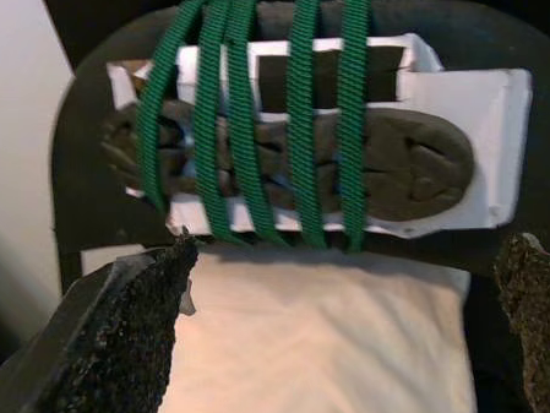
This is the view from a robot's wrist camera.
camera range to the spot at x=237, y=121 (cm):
31.6
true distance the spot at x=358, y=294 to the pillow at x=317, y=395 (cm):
8.8
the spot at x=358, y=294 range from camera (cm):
36.3
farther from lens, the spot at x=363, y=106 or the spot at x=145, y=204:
spot at x=145, y=204
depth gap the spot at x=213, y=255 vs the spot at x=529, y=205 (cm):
10.7
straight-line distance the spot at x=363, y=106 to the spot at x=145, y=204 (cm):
18.8
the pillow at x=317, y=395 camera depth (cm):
30.0
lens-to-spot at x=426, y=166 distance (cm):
27.8
